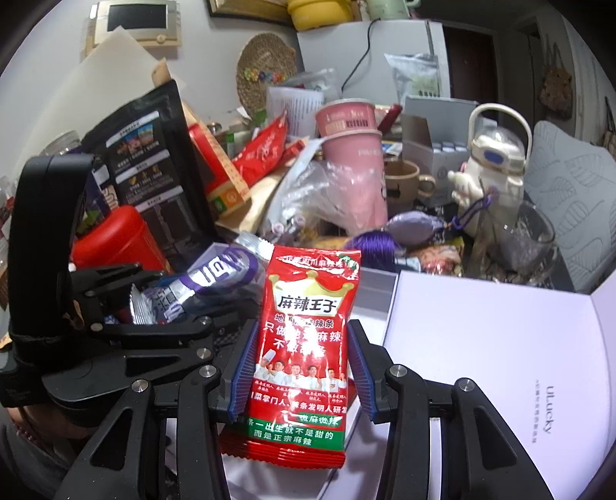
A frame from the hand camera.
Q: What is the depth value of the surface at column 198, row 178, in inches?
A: 10.1 in.
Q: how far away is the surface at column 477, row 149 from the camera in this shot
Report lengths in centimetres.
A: 21.0 cm.
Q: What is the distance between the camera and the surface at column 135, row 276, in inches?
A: 5.5 in.
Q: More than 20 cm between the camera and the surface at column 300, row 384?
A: No.
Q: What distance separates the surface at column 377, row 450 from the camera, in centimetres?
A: 9.5 cm.
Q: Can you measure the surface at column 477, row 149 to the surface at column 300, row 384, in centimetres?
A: 31.4 cm.
